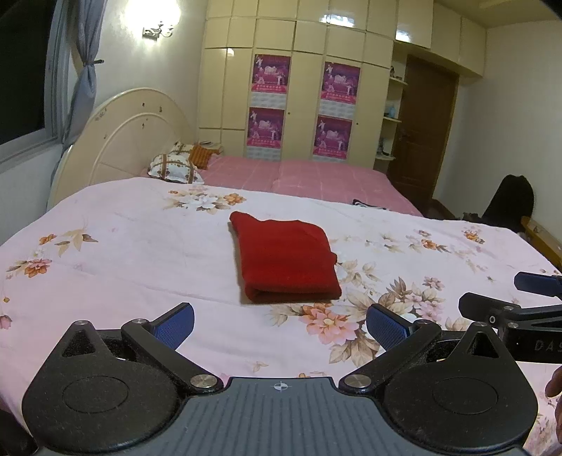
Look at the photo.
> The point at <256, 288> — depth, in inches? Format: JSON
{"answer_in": 17.2}
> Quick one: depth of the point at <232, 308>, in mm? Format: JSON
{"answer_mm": 423}
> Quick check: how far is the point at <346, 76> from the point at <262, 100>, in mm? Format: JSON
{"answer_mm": 979}
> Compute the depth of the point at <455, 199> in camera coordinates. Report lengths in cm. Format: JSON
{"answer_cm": 308.4}
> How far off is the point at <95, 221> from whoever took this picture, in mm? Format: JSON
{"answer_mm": 593}
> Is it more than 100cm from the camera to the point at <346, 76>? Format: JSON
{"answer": true}
